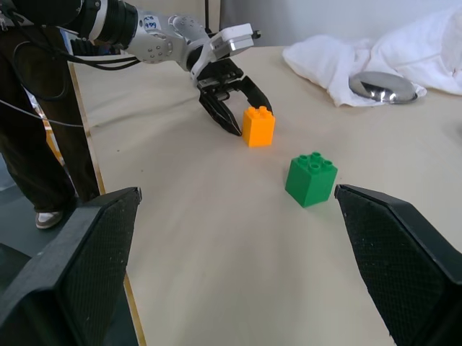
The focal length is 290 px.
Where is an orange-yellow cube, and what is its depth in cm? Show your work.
Pixel: (258, 120)
Edge pixels: (258, 109), (258, 145)
Size in the image = 145 - 109 = 36 px
Real size ≈ 4.6 cm
Distance = focal length × real size / size in the image = 290 × 4.6 / 36 = 37.1 cm
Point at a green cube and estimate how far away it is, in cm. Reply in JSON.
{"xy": [312, 176], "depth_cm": 25.9}
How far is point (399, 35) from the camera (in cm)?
63.2
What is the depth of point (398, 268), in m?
0.07
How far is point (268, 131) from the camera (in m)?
0.36
